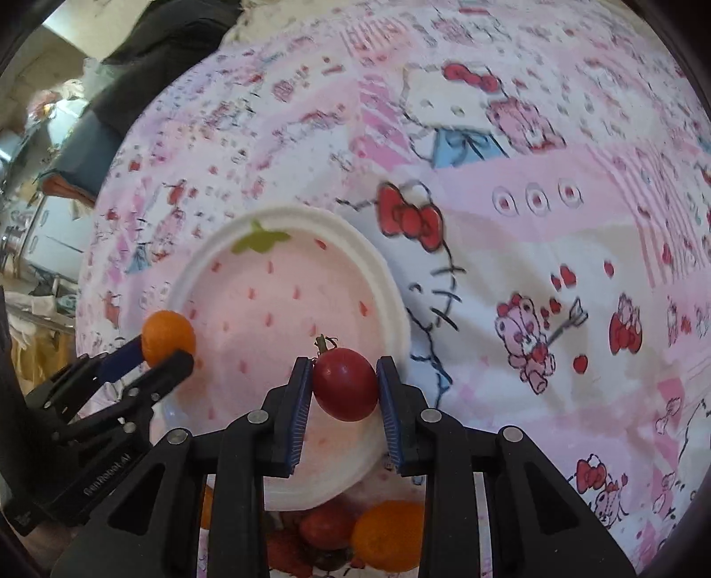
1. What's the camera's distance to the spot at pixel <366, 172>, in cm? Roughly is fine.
16 centimetres from the camera.
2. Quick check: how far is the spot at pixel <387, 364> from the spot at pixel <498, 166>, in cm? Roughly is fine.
The distance is about 13 centimetres.
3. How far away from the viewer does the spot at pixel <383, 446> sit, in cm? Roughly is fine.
It's roughly 11 centimetres from the lens.
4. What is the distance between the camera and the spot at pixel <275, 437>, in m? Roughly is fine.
Somewhere near 0.07 metres.
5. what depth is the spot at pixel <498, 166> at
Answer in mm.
Maybe 131 millimetres.
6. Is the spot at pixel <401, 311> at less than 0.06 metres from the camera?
No.
